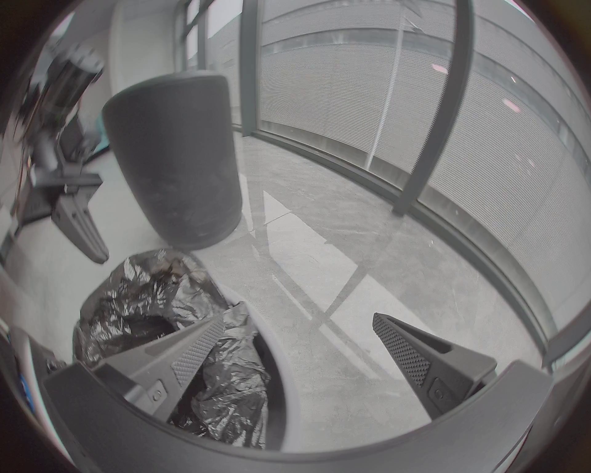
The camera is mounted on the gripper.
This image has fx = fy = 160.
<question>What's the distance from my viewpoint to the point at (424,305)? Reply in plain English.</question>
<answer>Roughly 37.4 centimetres.</answer>
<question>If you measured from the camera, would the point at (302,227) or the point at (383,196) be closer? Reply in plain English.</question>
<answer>The closer one is the point at (302,227).</answer>
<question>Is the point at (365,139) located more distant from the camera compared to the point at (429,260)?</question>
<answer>Yes</answer>
